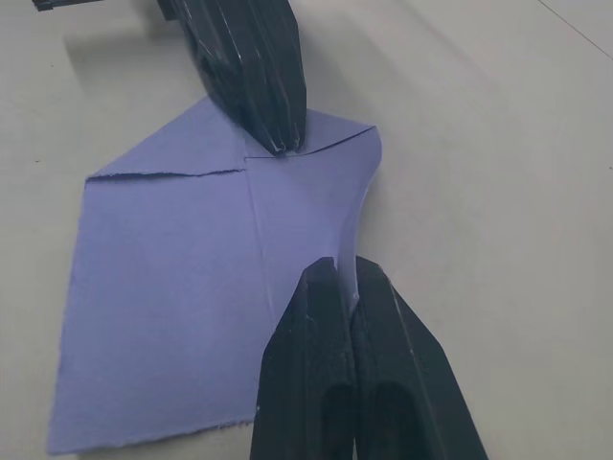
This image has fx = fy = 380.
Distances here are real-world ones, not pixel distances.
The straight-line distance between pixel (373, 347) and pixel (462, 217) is 3 inches.
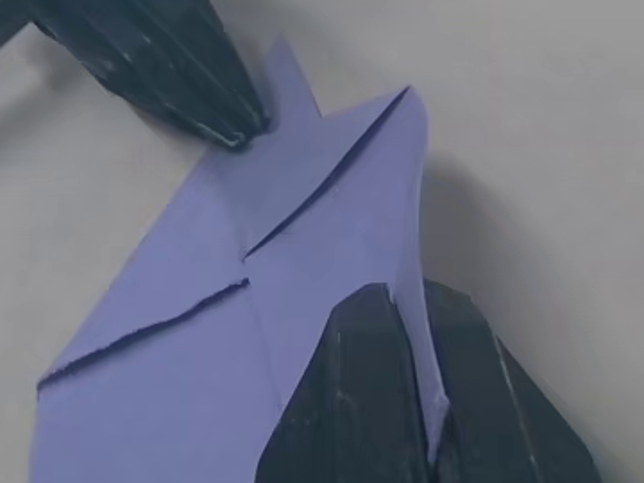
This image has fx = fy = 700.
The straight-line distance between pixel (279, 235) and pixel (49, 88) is 4 inches.
